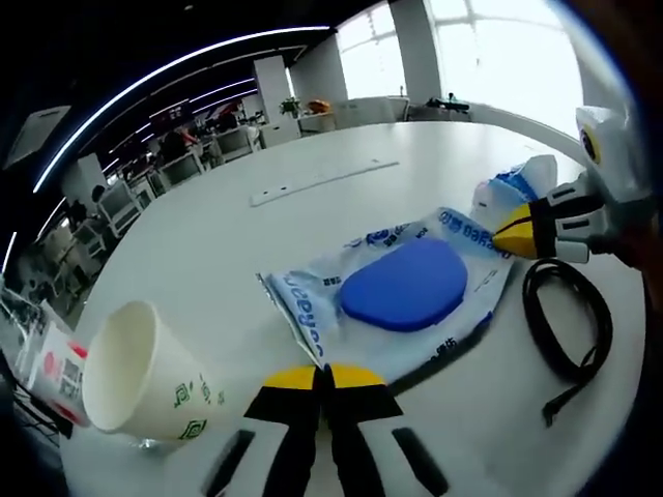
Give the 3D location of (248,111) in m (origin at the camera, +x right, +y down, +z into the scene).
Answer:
(-1.785, -3.280, 3.712)

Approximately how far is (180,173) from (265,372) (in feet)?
8.659

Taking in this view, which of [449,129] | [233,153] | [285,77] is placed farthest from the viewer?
[285,77]

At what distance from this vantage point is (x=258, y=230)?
0.280m

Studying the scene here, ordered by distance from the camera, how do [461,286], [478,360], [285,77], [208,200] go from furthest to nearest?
[285,77]
[208,200]
[461,286]
[478,360]

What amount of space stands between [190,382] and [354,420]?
0.077 meters

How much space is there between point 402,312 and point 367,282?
37 mm

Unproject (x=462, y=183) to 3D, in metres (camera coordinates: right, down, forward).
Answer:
(0.225, -0.132, 0.305)

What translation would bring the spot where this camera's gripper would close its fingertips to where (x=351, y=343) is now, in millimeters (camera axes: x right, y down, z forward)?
(16, 1, 6)

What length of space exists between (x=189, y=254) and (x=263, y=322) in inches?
7.65

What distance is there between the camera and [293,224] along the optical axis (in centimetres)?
27.5

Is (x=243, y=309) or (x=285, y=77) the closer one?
(x=243, y=309)

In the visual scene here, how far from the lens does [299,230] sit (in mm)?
261

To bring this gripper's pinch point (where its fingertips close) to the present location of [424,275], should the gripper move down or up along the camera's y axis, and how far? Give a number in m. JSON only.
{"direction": "up", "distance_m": 0.040}

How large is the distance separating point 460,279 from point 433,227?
76 millimetres

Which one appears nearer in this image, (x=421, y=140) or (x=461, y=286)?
(x=461, y=286)

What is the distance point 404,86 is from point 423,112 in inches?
27.70

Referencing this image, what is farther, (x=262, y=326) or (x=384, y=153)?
(x=384, y=153)

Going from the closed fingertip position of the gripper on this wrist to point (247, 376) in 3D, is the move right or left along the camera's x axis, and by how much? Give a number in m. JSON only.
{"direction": "left", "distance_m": 0.056}

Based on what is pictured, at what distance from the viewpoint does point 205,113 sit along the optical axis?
333.3 centimetres

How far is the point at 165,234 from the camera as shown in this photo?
0.354 m

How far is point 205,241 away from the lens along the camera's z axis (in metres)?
0.288

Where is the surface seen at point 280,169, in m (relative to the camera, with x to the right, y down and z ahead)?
(-0.122, -0.226, 0.494)

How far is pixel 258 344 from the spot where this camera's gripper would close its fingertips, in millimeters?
60

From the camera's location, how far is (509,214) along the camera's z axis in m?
0.188

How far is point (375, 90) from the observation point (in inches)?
102.64

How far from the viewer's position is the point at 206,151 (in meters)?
2.063
